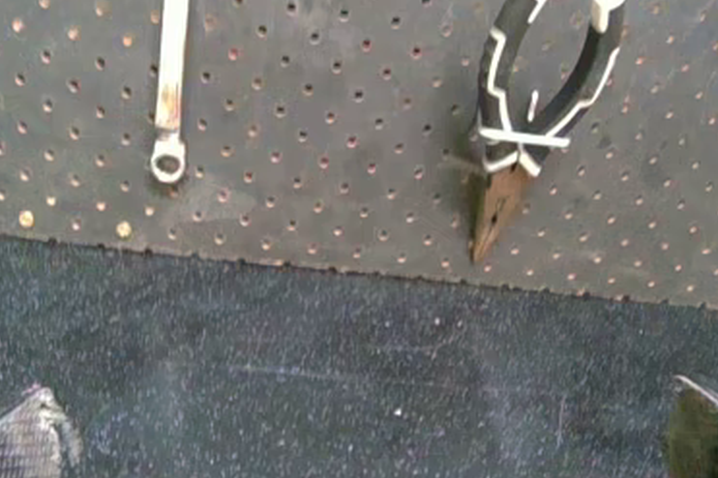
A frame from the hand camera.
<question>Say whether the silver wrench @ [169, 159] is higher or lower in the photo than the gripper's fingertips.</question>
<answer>higher</answer>
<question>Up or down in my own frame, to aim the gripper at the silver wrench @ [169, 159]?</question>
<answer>down</answer>
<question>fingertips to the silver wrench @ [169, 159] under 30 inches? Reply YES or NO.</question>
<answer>YES</answer>
